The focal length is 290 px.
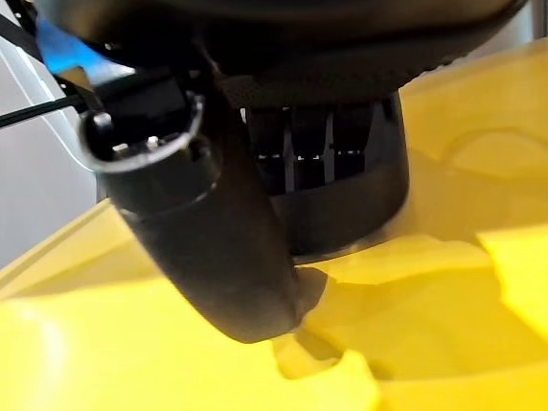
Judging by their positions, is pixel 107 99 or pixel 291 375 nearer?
pixel 107 99

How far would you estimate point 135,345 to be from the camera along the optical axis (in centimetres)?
14.5

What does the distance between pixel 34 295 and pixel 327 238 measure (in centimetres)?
27.2

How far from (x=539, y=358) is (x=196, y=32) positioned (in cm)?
12.5

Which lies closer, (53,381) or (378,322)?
(378,322)

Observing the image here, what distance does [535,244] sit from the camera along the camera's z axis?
0.371ft

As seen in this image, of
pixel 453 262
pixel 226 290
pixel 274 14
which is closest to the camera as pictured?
pixel 274 14

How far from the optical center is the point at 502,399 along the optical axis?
79 millimetres

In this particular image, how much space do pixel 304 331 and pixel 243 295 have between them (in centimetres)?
5.8

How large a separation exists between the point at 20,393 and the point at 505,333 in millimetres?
218

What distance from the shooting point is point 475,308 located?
0.100m

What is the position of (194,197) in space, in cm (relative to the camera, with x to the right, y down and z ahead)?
(-1.5, -0.1, 5.4)

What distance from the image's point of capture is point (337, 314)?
0.381 feet

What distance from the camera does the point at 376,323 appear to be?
0.352ft

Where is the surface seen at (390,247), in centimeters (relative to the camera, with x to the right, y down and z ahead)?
(5.6, 2.0, 13.7)

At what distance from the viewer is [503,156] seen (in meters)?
0.169

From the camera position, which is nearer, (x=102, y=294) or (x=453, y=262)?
(x=453, y=262)

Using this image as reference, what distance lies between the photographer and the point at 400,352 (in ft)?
0.319

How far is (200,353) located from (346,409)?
2.57 inches

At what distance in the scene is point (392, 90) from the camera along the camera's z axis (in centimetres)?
6.7

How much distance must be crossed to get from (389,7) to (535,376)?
107mm

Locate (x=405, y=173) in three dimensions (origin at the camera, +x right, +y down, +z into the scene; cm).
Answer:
(5.5, -1.3, 12.0)

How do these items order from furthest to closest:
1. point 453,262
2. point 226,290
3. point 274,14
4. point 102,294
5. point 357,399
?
1. point 102,294
2. point 453,262
3. point 357,399
4. point 226,290
5. point 274,14
